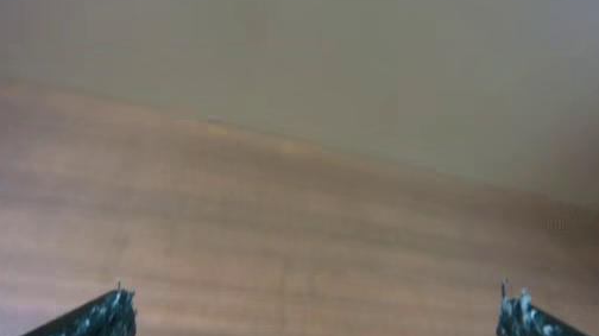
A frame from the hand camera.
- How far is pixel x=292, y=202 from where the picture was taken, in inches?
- 21 in
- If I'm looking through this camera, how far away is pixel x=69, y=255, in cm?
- 36 cm
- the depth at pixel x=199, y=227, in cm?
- 44 cm
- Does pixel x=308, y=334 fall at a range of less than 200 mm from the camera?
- nope
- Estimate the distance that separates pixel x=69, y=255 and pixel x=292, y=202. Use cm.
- 26 cm
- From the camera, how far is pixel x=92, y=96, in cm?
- 60 cm
